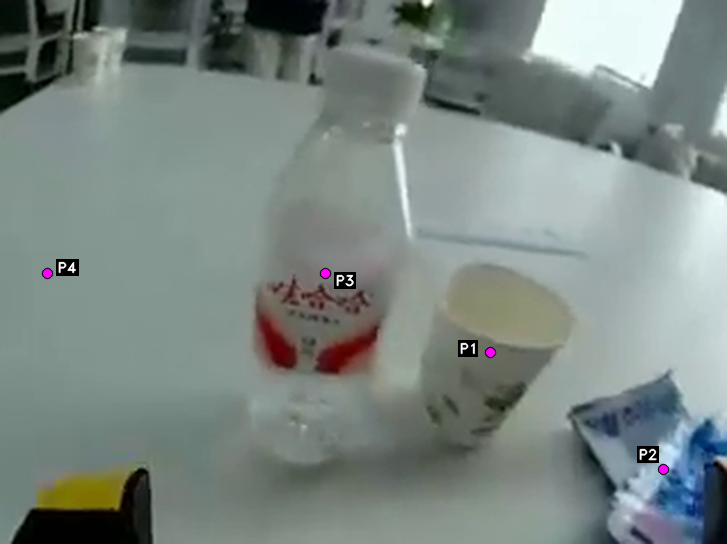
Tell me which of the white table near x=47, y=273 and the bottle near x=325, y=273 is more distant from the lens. white table
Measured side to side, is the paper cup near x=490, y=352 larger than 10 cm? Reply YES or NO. NO
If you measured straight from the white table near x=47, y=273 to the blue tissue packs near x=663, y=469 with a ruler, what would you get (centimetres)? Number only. 40.7
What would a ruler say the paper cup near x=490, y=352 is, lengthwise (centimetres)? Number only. 9.4
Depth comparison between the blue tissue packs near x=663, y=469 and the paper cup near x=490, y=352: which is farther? blue tissue packs
